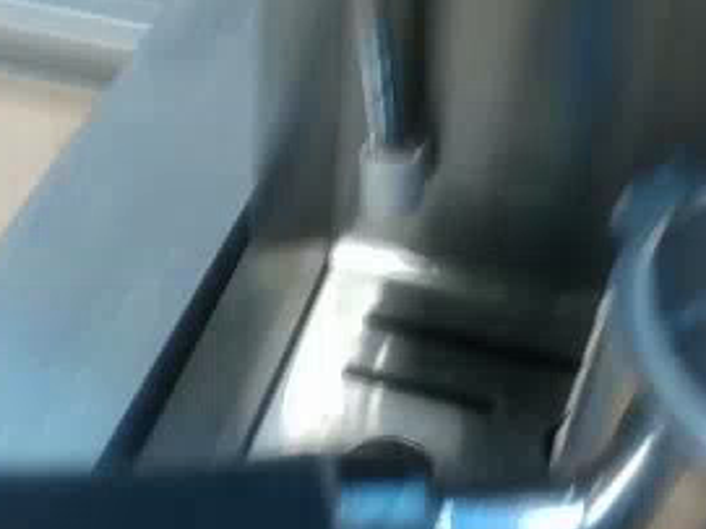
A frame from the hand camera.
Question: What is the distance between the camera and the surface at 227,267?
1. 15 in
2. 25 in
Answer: 1.

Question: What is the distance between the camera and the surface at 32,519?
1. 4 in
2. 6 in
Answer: 2.

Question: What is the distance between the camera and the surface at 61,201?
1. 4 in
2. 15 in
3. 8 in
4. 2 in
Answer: 2.

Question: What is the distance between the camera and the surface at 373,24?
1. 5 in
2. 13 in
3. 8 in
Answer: 2.

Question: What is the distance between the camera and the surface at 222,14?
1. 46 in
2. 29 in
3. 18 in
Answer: 3.

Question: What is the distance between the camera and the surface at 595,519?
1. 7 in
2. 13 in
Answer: 1.

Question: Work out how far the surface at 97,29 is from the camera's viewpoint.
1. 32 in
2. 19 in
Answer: 2.

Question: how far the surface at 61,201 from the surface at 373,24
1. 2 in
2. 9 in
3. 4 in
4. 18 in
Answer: 3.

